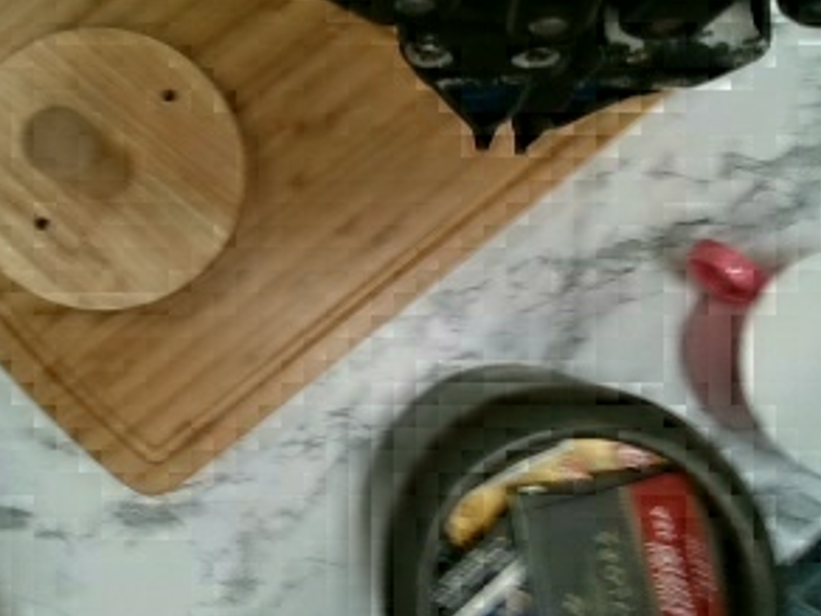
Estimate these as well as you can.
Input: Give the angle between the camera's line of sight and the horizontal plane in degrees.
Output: 84
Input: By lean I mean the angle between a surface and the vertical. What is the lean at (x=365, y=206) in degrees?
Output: 89
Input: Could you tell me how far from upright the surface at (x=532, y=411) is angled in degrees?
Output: 46
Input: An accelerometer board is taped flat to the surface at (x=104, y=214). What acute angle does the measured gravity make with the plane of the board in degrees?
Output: 89
